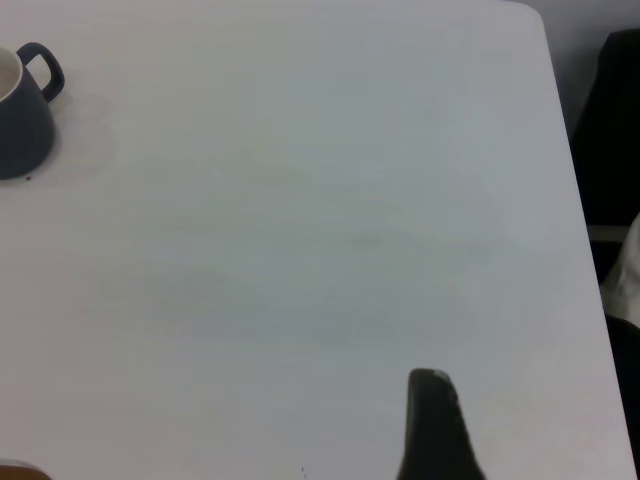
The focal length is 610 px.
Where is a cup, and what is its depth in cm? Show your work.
Location: (27, 130)
Opposite edges: (32, 43), (32, 169)
Span in pixels = 169 - 43 = 126 px
Physical span ≈ 10.9 cm
Depth = focal length · physical span / span in pixels = 610 · 10.9 / 126 = 52.8 cm
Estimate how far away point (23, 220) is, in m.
0.526
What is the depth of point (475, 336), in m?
0.501
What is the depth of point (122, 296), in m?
0.498
